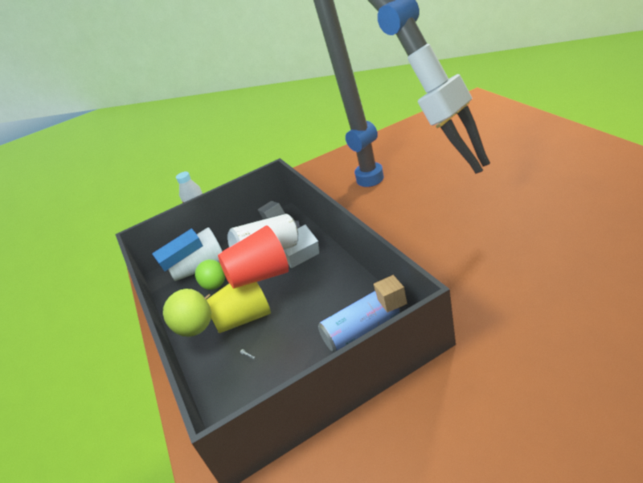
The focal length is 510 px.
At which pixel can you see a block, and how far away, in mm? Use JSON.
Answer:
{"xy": [390, 293], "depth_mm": 794}

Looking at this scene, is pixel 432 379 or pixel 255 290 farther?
pixel 255 290

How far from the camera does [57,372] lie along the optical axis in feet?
6.897

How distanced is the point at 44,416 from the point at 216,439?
162.3cm

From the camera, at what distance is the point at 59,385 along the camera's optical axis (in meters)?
2.035

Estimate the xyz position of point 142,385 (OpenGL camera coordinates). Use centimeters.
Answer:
(-67.4, -54.4, -193.1)

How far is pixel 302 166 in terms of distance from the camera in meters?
1.395

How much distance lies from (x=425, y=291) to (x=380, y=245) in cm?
12.0

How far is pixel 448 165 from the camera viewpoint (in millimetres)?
1224

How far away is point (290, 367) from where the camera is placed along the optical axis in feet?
2.751

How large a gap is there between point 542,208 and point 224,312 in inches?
25.48

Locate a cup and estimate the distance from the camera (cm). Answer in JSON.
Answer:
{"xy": [237, 306], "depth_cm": 89.0}

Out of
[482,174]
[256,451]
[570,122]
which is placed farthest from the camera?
[570,122]

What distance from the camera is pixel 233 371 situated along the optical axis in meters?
0.860

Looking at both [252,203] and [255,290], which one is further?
[252,203]

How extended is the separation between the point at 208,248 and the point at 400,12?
22.64 inches

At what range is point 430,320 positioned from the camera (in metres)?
0.742

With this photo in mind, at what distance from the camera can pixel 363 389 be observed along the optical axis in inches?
29.11

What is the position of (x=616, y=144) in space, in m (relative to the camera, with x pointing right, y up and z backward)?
(0.652, 0.214, -1.130)
